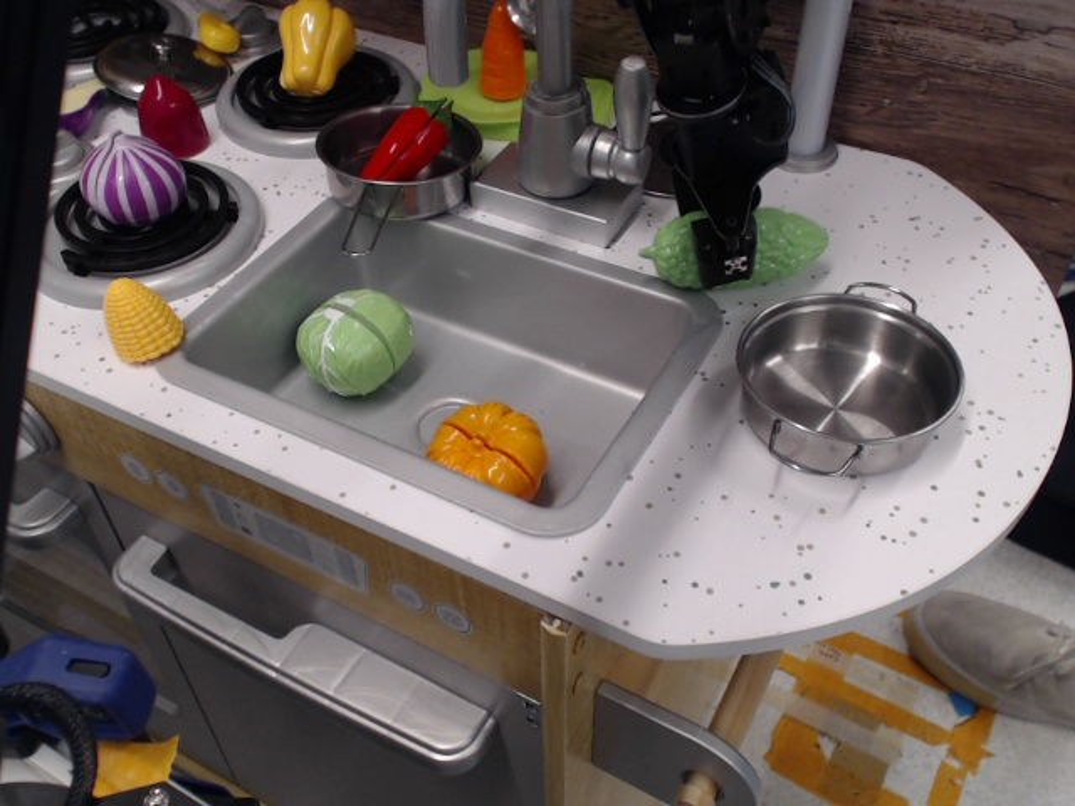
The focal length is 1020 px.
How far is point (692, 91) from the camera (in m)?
0.45
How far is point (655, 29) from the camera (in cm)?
42.6
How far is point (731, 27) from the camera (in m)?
0.41
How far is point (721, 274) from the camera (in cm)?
52.3
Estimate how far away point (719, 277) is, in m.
0.53
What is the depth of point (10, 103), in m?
0.15
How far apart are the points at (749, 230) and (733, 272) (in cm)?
4.2
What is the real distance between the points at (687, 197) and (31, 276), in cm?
42.6
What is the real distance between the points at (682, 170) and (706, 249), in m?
0.04
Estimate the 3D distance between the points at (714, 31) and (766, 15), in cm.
3.7
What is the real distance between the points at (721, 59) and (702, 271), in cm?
11.3
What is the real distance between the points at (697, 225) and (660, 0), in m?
0.10
